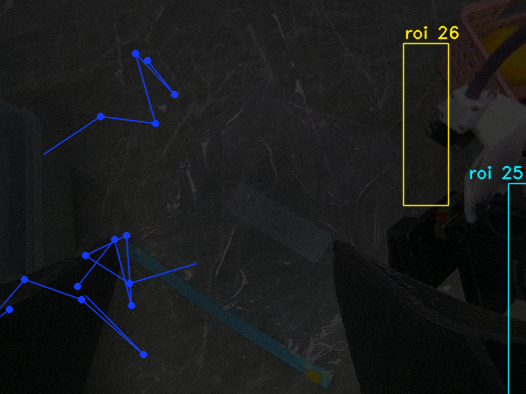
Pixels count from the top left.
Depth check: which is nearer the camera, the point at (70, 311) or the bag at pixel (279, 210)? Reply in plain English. the point at (70, 311)
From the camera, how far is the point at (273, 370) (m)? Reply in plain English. 0.387 meters from the camera.
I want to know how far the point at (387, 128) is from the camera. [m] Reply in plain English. Its depth is about 0.479 meters.
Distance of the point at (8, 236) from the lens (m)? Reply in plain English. About 0.292 meters from the camera.
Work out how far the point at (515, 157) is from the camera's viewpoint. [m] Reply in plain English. Roughly 0.243 meters from the viewpoint.
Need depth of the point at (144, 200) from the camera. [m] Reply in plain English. It's 0.438 meters away.
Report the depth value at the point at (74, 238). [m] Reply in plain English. It's 0.409 meters away.
